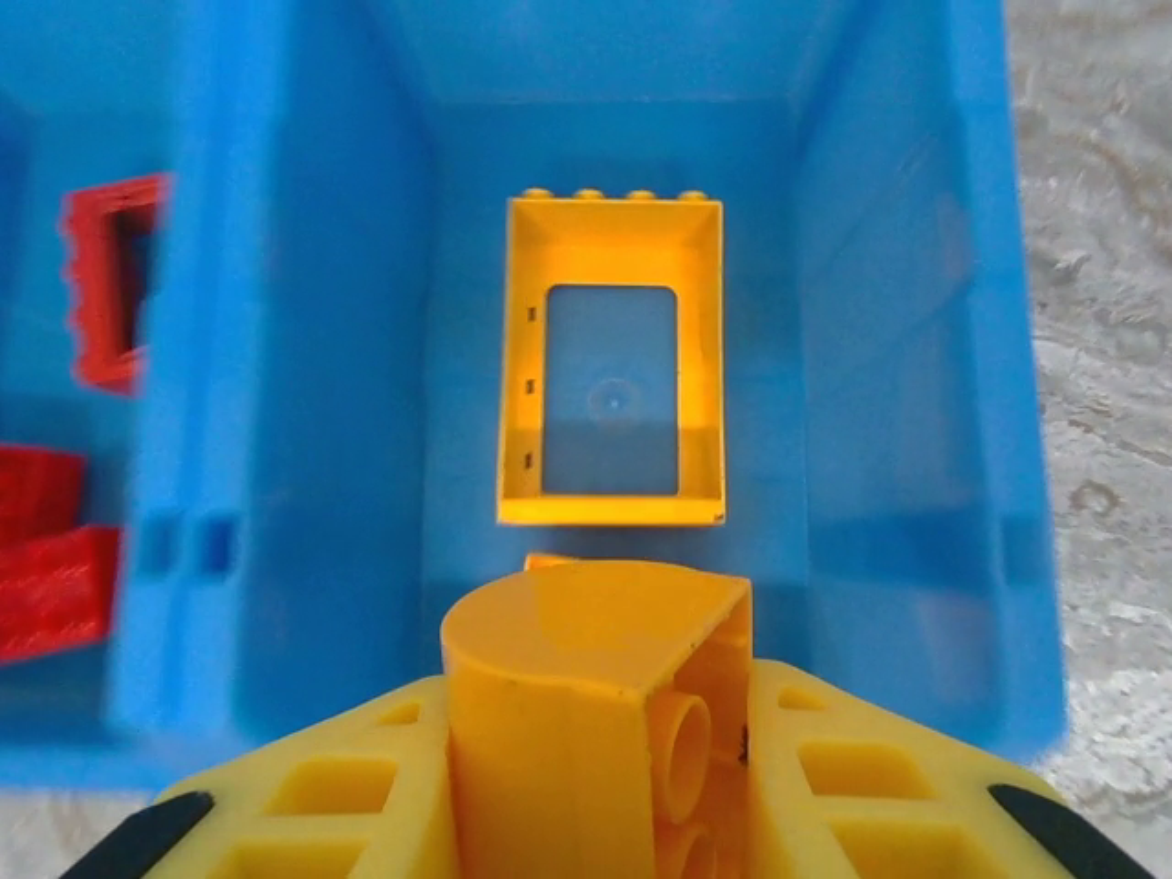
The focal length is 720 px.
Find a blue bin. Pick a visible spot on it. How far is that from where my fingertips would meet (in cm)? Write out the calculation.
Where the fingertips would meet: pixel (596, 711), depth: about 9.3 cm
Blue bin: pixel (356, 141), depth: about 17.7 cm
Forward = object depth - fingertip depth = 17.7 - 9.3 = 8.4 cm
Right of the fingertips: about -5.9 cm
Down from the fingertips: about -11.0 cm
Total distance = sqrt(forward^2 + right^2 + down^2) = sqrt(8.4^2 + (-5.9)^2 + (-11.0)^2) = 15.0 cm
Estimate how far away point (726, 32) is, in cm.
21.3
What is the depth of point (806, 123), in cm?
23.1
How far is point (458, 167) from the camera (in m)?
0.249
